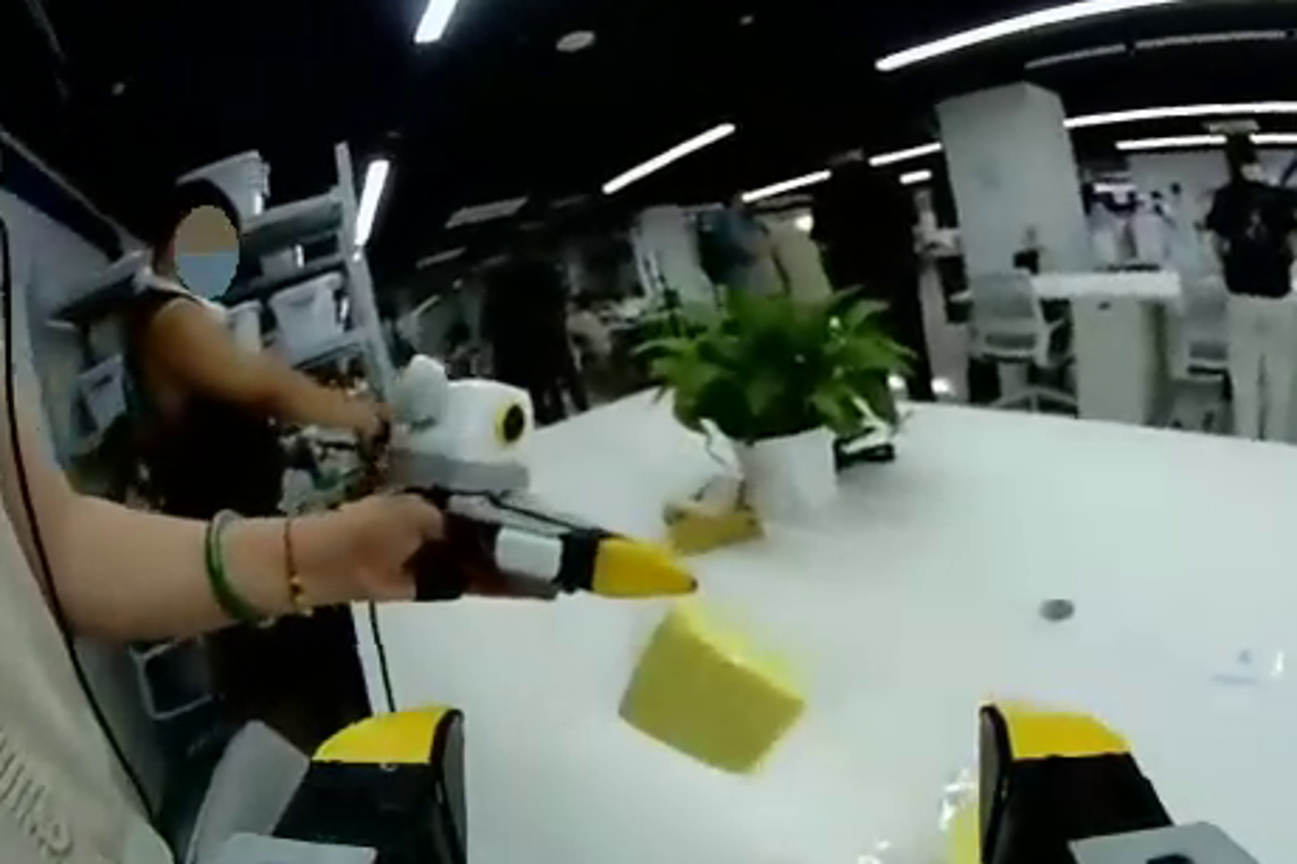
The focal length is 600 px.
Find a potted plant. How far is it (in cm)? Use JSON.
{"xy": [780, 372], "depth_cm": 77.5}
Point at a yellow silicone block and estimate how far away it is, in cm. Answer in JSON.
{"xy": [710, 696], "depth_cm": 28.1}
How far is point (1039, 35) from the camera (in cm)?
346.3
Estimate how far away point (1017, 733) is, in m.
0.087
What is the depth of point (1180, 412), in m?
2.613
